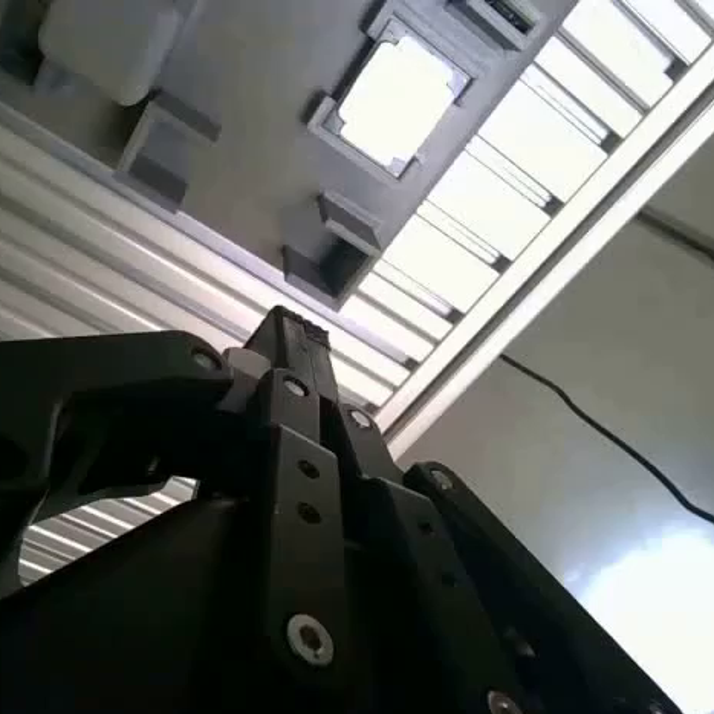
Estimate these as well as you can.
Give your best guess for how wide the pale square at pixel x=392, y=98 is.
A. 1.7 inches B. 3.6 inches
A
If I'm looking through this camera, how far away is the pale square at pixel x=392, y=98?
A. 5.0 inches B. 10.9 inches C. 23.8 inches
B
